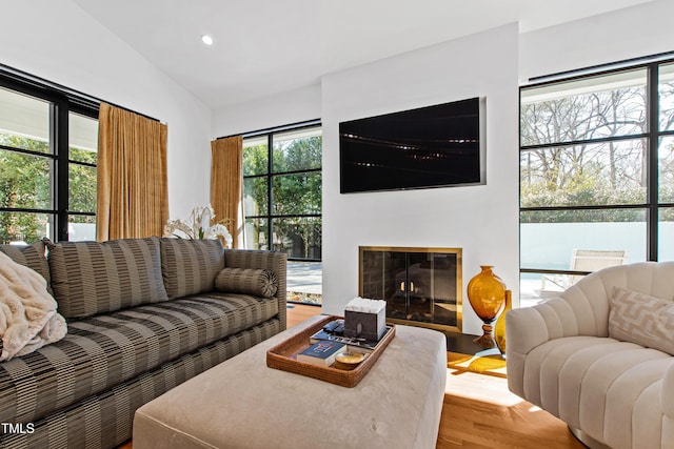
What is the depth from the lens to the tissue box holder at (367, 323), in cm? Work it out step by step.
Opposite edges: (344, 325), (386, 325)
Actual size across the view ≈ 19.4 cm
Size in pixels = 386 - 344 = 42 px
Focal length ≈ 310 px
Distance = focal length · actual size / size in pixels = 310 · 19.4 / 42 = 143.2 cm
